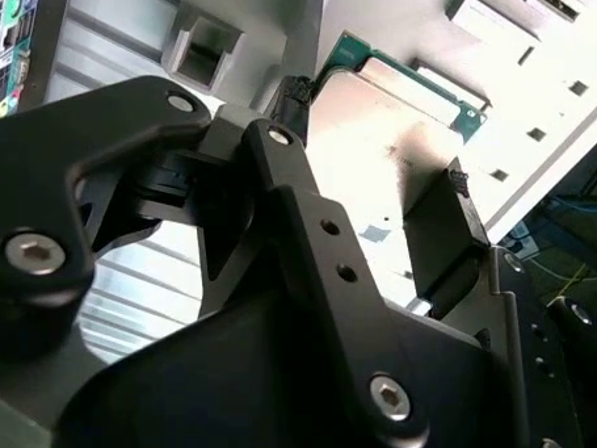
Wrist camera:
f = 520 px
Looking through the camera, point [537, 34] is about 12.4 inches away.
Point [306, 183] lies at a distance from point [537, 34] of about 10.9 inches.
Point [114, 288] and point [243, 417] are 17.6 inches apart.
The distance between the lens and point [9, 352] is 2.6 inches.
Relative to the camera, point [114, 288] sits at a depth of 18.9 inches.
